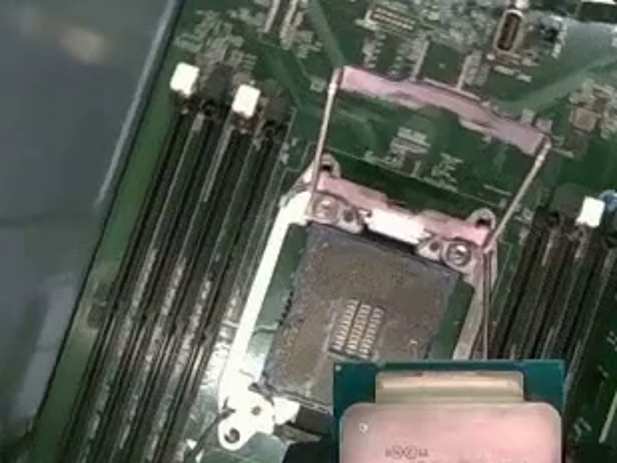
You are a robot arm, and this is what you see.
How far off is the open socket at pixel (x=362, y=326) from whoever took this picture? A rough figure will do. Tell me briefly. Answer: 266 mm.
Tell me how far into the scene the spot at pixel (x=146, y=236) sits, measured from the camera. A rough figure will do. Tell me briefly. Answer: Roughly 272 mm from the viewpoint.
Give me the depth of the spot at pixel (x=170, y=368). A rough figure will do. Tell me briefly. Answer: Depth: 275 mm.
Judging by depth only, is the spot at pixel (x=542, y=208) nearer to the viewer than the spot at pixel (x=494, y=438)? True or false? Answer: False.
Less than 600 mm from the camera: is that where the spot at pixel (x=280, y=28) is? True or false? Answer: True.
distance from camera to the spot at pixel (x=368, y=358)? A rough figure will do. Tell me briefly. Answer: Estimated at 267 mm.
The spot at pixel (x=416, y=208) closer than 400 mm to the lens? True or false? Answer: True.
